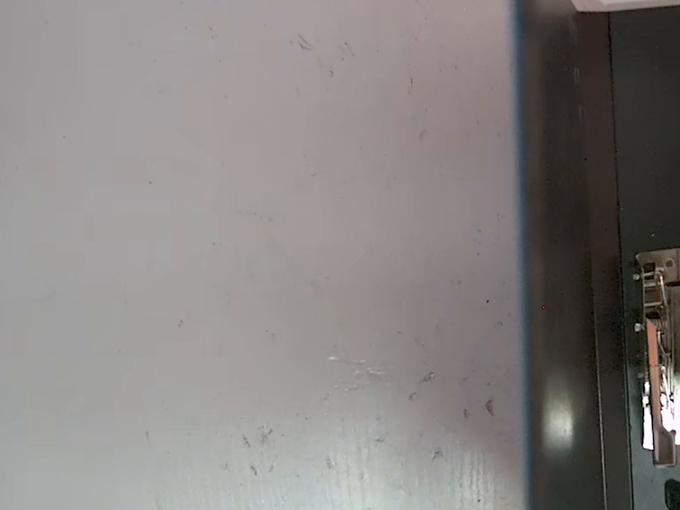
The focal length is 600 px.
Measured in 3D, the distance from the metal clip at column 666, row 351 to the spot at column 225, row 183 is 21.8 cm.
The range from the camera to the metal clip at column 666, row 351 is 26.5 cm.
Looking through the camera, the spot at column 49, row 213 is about 30.4 cm away.
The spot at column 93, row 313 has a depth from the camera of 31.0 cm.
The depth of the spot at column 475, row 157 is 27.0 cm.
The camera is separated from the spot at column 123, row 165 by 29.5 cm.
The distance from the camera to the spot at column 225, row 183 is 29.0 cm.
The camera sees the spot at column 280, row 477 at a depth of 31.5 cm.
